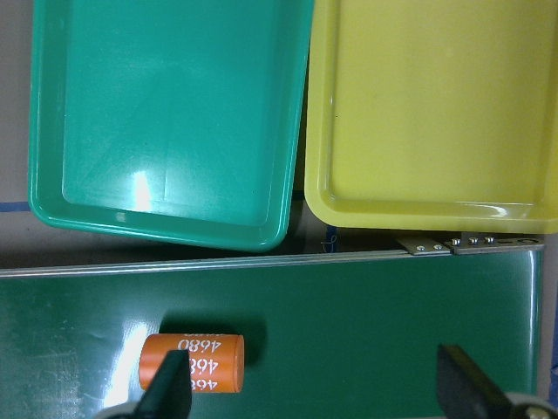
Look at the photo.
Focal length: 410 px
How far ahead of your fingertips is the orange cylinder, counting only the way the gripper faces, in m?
~0.155 metres.
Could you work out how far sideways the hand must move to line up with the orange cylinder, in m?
Left: 0.064 metres.
